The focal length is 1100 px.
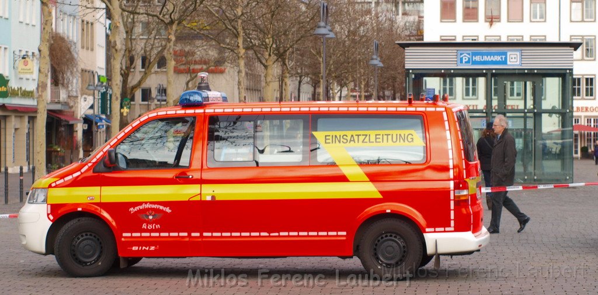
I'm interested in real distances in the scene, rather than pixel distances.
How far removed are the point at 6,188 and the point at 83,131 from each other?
151 ft

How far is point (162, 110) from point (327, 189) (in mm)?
2063

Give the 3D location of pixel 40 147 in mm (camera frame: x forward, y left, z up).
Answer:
(27203, 6389, 7)

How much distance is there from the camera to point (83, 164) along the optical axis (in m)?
12.0

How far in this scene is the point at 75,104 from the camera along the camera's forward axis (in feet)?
207

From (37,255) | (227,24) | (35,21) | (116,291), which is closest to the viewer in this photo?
(116,291)

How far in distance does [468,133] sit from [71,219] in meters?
4.45

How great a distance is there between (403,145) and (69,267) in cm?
388

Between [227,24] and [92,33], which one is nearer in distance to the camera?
[227,24]

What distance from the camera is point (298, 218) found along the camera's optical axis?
38.1 ft

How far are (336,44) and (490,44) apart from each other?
3787 centimetres

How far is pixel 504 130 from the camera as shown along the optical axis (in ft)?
54.7

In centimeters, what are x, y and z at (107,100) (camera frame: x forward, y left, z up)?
(7144, 1242, 305)

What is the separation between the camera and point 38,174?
88.4 feet

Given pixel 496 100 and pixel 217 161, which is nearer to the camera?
pixel 217 161

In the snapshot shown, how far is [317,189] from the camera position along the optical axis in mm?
11562

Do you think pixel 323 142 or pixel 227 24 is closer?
pixel 323 142

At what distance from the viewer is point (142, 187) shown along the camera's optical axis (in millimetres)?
11828

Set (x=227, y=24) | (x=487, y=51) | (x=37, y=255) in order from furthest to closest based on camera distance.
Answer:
(x=227, y=24) > (x=487, y=51) > (x=37, y=255)

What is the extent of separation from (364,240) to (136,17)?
162 ft

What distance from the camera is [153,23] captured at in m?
56.6

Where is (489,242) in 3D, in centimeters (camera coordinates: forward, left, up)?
(1591, -276, -137)

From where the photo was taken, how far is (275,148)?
38.2ft
